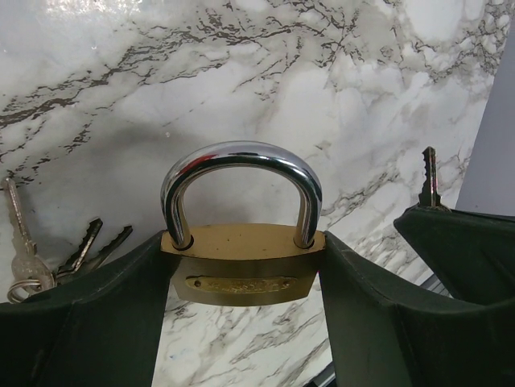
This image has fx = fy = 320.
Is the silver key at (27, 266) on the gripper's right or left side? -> left
